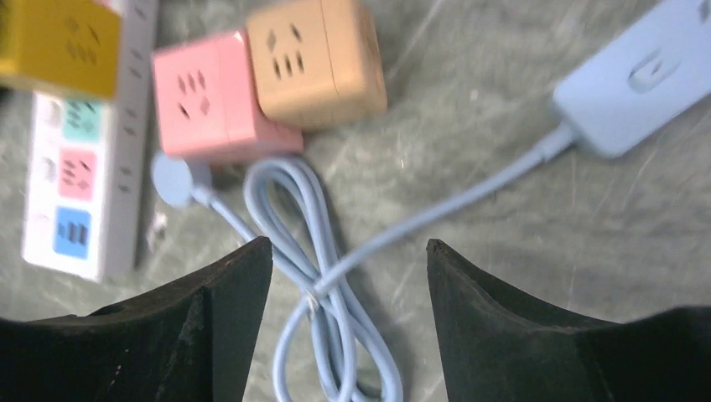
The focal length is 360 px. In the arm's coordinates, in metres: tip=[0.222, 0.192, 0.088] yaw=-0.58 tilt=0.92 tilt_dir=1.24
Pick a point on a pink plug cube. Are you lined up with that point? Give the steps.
Pink plug cube: at (215, 129)
Going straight down, the gripper lands at: (392, 231)
Offset right in the picture ≈ -0.079 m
Offset up in the picture ≈ 0.056 m
Picture right, in the arm's axes = (cos(yaw), sin(yaw)) = (cos(-0.58), sin(-0.58)) = (0.836, -0.548)
Picture up, in the arm's axes = (-sin(yaw), cos(yaw)) = (0.548, 0.836)
Move = offset right · picture right + offset up · picture up = -0.079 · (0.836, -0.548) + 0.056 · (0.548, 0.836) = (-0.035, 0.090) m
Target = tip + move = (0.222, 0.192) + (-0.035, 0.090) = (0.187, 0.282) m
Length of the move = √((-0.035)² + 0.090²) = 0.097 m
Lined up (within 0.02 m)? 0.097 ≥ 0.02, so no
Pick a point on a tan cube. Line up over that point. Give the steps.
Tan cube: at (319, 83)
Going straight down, the gripper lands at: (392, 231)
Offset right in the picture ≈ -0.021 m
Offset up in the picture ≈ 0.075 m
Picture right, in the arm's axes = (cos(yaw), sin(yaw)) = (cos(-0.58), sin(-0.58)) = (0.836, -0.548)
Picture up, in the arm's axes = (-sin(yaw), cos(yaw)) = (0.548, 0.836)
Move = offset right · picture right + offset up · picture up = -0.021 · (0.836, -0.548) + 0.075 · (0.548, 0.836) = (0.024, 0.074) m
Target = tip + move = (0.222, 0.192) + (0.024, 0.074) = (0.246, 0.266) m
Length of the move = √(0.024² + 0.074²) = 0.078 m
Lined up to begin with (within 0.02 m)? 0.078 ≥ 0.02, so no
